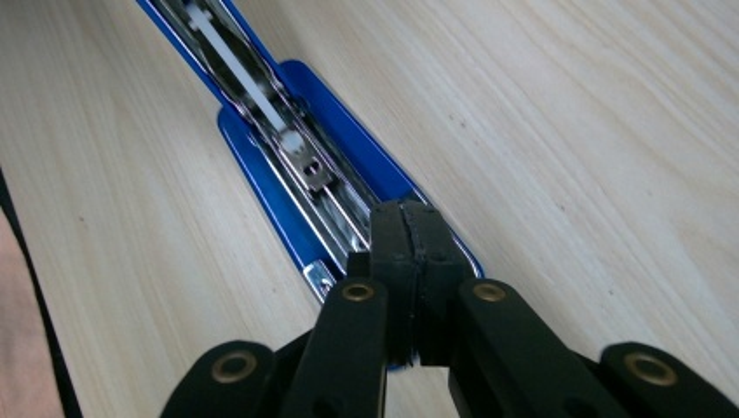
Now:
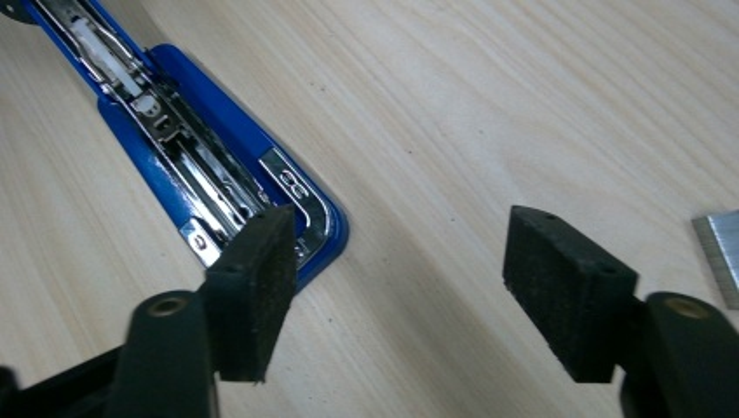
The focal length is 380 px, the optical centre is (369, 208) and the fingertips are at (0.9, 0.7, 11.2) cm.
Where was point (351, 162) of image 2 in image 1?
[492, 211]
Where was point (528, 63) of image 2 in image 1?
[713, 117]
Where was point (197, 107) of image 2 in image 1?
[330, 136]
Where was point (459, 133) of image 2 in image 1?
[622, 192]
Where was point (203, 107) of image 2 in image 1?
[334, 135]
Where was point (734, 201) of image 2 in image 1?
out of view
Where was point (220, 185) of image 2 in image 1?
[359, 230]
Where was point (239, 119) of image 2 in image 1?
[374, 152]
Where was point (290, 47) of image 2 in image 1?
[427, 74]
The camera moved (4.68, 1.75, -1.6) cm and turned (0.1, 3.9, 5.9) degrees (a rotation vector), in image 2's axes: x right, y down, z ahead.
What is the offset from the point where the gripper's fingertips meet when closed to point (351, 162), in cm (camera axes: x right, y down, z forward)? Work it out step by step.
Same point in image 1: (492, 211)
Lens distortion: small
Without the rotation = (492, 211) rotated by (-0.1, -3.9, -5.9) degrees = (464, 200)
Parallax in x = 464 − 351 = 113 px
Pixels from centre = 464 − 369 = 95 px
Depth = (focal length × move right − pixels from centre × move ahead) ÷ parallax = (380 × 4.68 − 95 × (-1.6)) ÷ 113 = (1778.4 − (-152)) ÷ 113 = 1930.4 ÷ 113 = 17.1 cm
Right of the camera = (x − centre x) × depth ÷ focal length = (351 − 369) × 17.1 ÷ 380 = -0.8 cm
Down from the camera = (y − centre y) × depth ÷ focal length = (162 − 208) × 17.1 ÷ 380 = -2.1 cm
From the fingertips = (right, down, depth) − fingertips = (-0.8, -2.1, 17.1) − (0.9, 0.7, 11.2) = (-1.7, -2.8, 5.9) cm
Between the fingers? no
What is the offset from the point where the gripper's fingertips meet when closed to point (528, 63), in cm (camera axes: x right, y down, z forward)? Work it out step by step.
Same point in image 1: (713, 117)
Lens distortion: small
Without the rotation = (713, 117) rotated by (-0.1, -3.9, -5.9) degrees = (658, 91)
Parallax in x = 658 − 528 = 130 px
Pixels from centre = 658 − 369 = 289 px
Depth = (focal length × move right − pixels from centre × move ahead) ÷ parallax = (380 × 4.68 − 289 × (-1.6)) ÷ 130 = (1778.4 − (-462.4)) ÷ 130 = 2240.8 ÷ 130 = 17.2 cm
Right of the camera = (x − centre x) × depth ÷ focal length = (528 − 369) × 17.2 ÷ 380 = 7.2 cm
Down from the camera = (y − centre y) × depth ÷ focal length = (63 − 208) × 17.2 ÷ 380 = -6.6 cm
From the fingertips = (right, down, depth) − fingertips = (7.2, -6.6, 17.2) − (0.9, 0.7, 11.2) = (6.3, -7.3, 6.0) cm
Between the fingers? no
